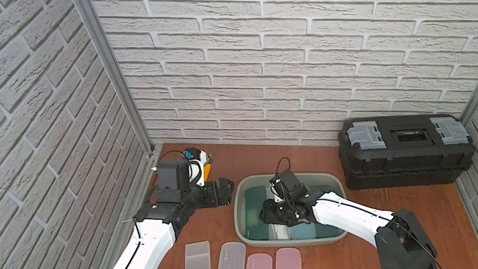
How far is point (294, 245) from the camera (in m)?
0.960
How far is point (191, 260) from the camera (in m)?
0.916
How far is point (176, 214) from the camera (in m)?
0.594
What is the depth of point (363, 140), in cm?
101.3
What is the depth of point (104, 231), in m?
0.978
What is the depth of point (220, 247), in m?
0.945
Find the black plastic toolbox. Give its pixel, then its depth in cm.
(381, 153), 98.6 cm
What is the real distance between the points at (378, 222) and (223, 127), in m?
0.783
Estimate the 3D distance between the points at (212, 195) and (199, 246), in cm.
27.2
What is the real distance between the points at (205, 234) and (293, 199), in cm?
37.2
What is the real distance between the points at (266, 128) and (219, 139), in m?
0.196
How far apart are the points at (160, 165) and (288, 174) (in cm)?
29.9
